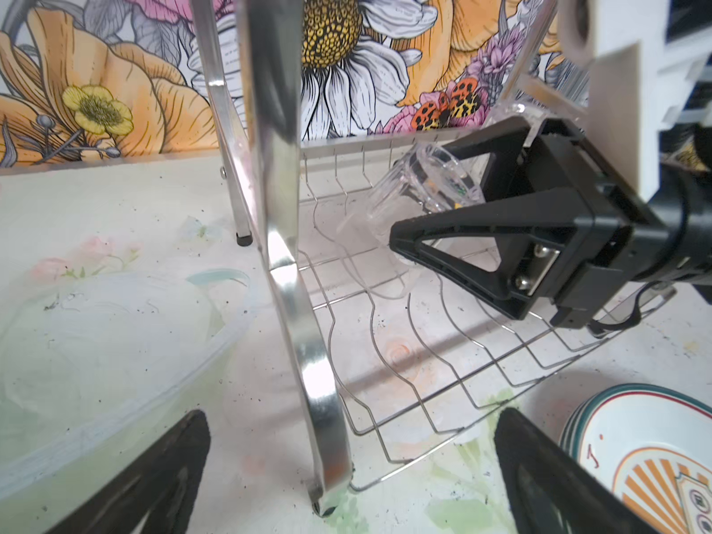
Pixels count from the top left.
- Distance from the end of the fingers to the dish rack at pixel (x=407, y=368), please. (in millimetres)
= 176
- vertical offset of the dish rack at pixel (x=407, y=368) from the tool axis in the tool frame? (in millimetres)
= down by 109
